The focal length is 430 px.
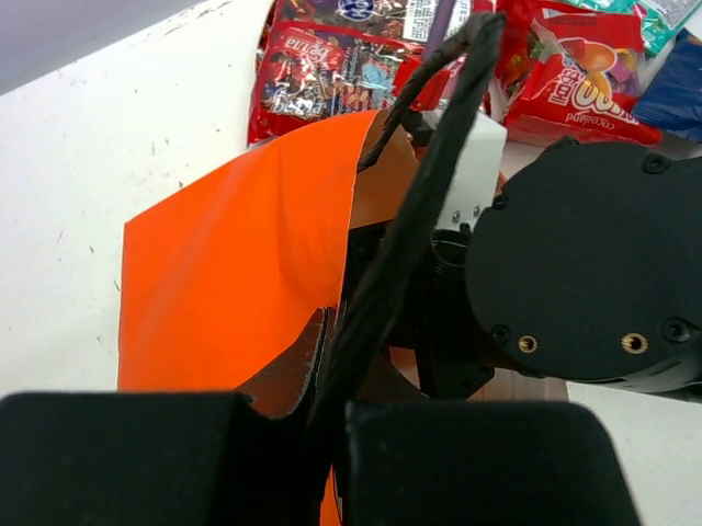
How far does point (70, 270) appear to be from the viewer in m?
0.42

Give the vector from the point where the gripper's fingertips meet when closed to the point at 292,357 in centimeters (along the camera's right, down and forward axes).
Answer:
(-0.7, -0.3, -4.7)

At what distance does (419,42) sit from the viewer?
39.9 centimetres

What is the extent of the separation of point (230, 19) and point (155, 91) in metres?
0.12

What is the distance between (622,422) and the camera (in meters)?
0.36

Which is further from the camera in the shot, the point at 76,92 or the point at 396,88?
the point at 76,92

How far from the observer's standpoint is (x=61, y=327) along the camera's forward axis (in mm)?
404

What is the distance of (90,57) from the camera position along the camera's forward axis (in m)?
0.48

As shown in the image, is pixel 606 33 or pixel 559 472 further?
pixel 606 33

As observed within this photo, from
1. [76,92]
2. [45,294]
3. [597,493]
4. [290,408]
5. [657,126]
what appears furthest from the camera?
[76,92]

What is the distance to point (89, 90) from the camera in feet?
1.54

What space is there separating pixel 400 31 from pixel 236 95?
18.6 centimetres

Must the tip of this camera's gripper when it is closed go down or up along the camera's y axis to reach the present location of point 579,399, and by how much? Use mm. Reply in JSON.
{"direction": "down", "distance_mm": 92}

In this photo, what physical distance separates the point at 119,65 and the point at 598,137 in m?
0.50

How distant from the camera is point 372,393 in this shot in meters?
0.08

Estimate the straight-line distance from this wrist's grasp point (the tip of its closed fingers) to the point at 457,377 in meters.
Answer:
0.08

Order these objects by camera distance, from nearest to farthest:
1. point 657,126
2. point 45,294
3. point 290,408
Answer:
point 290,408 → point 657,126 → point 45,294

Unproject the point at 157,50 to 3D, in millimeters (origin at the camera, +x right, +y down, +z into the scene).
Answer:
(-227, -245, 479)

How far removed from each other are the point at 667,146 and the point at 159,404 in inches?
18.66

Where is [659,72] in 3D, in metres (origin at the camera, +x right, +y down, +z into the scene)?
(0.273, -0.175, 0.383)

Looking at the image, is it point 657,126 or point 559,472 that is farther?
point 657,126

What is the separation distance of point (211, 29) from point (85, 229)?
264 mm

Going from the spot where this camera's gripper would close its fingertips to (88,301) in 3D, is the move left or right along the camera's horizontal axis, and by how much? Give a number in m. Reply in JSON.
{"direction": "left", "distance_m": 0.253}

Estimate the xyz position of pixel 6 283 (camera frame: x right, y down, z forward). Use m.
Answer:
(-0.347, 0.017, 0.417)

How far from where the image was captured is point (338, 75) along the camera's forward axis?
39.6cm

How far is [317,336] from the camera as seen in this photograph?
117 millimetres

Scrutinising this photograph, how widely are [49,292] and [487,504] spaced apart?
0.49 meters
